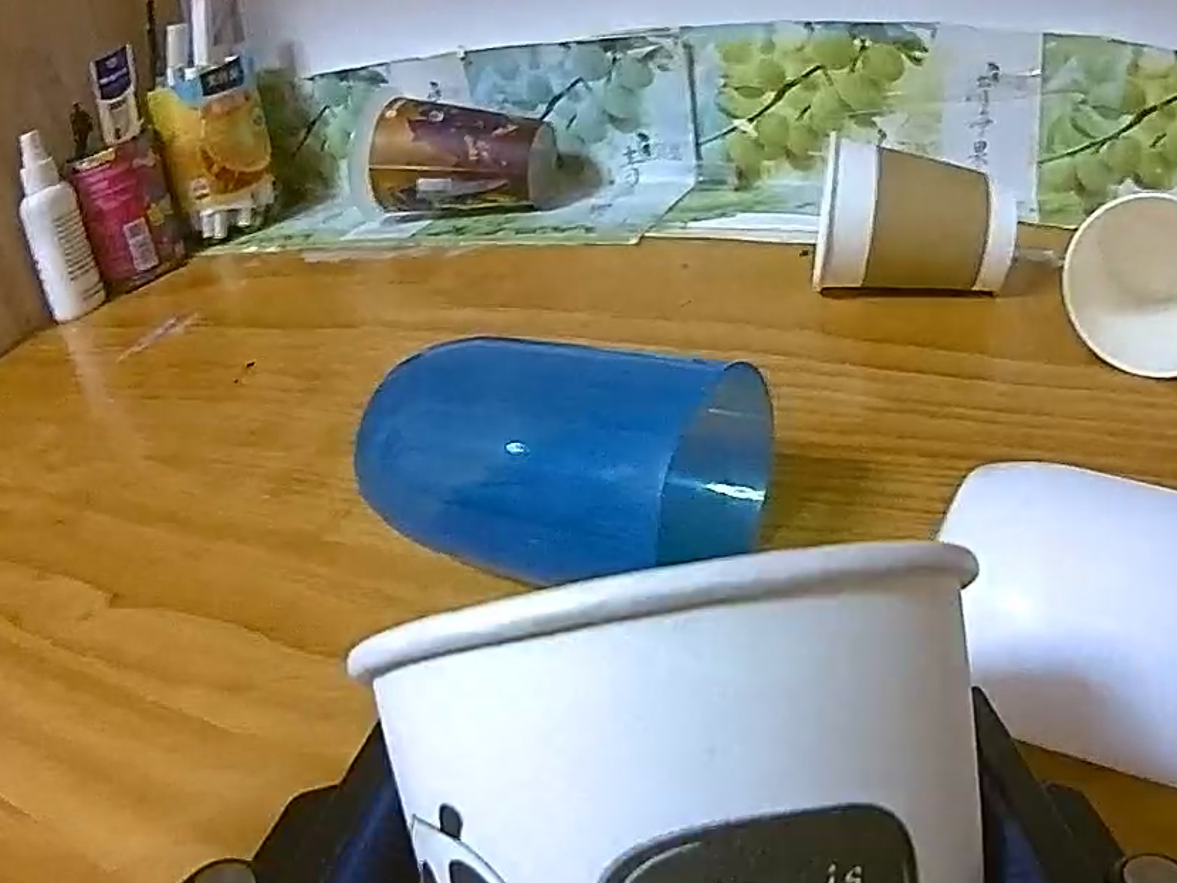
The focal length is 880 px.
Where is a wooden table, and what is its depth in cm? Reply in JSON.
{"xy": [110, 609], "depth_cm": 23.9}
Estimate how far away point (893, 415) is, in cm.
29.6
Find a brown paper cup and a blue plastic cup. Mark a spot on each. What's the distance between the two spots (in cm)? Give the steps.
Brown paper cup: pixel (913, 220), depth ≈ 34.1 cm
Blue plastic cup: pixel (551, 467), depth ≈ 20.0 cm
Gap in the image plane ≈ 16.0 cm
Depth gap = 34.1 - 20.0 = 14.1 cm
Straight-line distance = √(gap in the image plane² + depth gap²) = √(16.0² + 14.1²) = 21.3 cm
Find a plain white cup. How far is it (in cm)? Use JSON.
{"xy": [1163, 636], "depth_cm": 14.3}
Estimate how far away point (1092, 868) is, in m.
0.073
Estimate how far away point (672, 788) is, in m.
0.065
